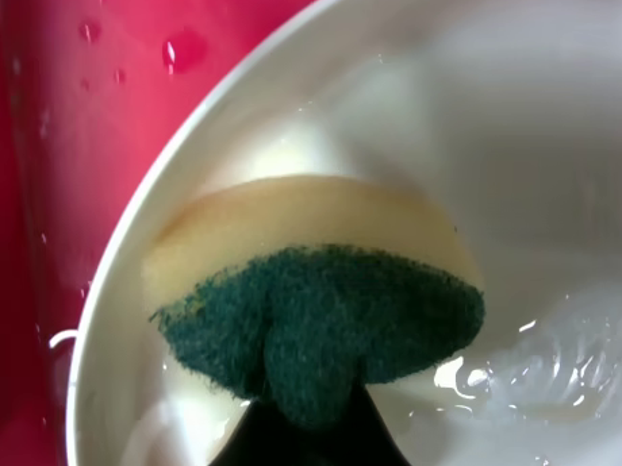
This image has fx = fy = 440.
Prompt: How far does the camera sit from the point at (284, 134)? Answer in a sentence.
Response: Its depth is about 8.1 cm.

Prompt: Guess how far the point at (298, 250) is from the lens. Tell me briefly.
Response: Estimated at 7.4 cm.

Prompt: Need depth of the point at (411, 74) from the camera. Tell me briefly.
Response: Somewhere near 8.1 cm.

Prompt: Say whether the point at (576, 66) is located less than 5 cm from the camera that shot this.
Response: no

